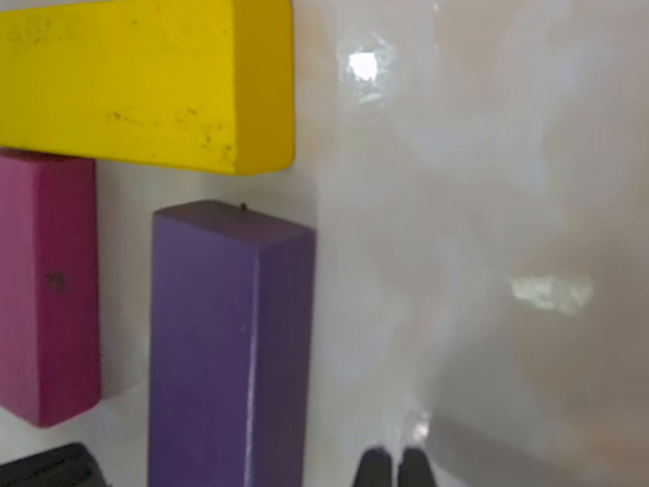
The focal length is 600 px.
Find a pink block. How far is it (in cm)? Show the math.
Position in the image: (35, 193)
Edges: (33, 153), (41, 426)
Apparent span = √((41 - 33)² + (426 - 153)²) = 273 px
Real span ≈ 6.0 cm
Depth = focal length · real span / apparent span = 600 · 6.0 / 273 = 13.2 cm
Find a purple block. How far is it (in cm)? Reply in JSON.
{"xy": [231, 260], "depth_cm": 10.6}
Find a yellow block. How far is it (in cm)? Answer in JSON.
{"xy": [159, 78], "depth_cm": 11.0}
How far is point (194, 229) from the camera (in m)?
0.11
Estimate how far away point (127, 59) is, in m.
0.12
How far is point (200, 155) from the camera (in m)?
0.11
